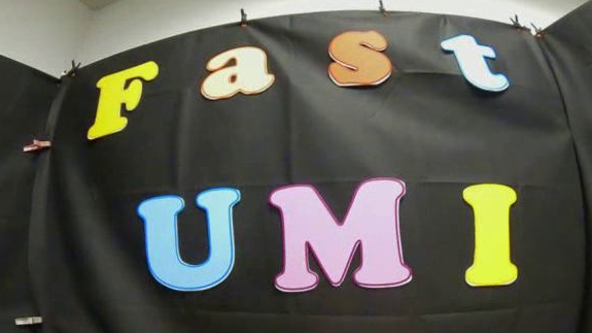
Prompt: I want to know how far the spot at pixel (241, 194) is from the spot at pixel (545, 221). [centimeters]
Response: 90.8 centimeters

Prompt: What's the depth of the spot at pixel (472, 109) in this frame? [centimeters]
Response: 92.8 centimeters

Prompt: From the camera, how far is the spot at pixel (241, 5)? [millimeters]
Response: 1324 millimeters

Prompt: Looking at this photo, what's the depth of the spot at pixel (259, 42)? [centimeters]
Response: 114.5 centimeters

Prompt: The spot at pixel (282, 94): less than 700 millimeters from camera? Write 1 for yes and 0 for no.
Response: 0

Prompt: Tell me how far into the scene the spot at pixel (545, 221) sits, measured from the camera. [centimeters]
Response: 76.8 centimeters

